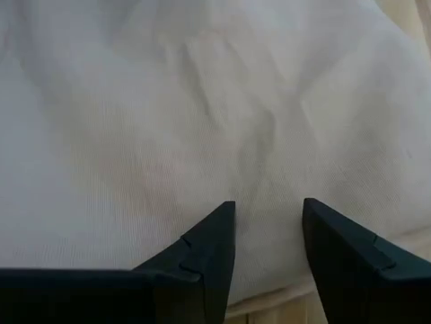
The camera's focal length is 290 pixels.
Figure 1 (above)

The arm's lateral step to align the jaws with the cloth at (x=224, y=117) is 2 cm left.
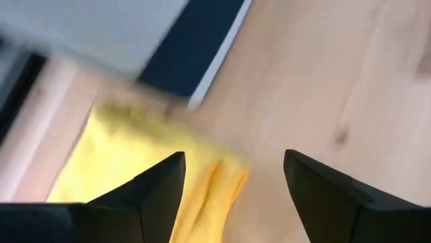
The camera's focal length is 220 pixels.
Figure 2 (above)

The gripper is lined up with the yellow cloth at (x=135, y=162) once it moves 8 cm left and 4 cm down.
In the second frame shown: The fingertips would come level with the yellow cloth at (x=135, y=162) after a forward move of 7 cm.
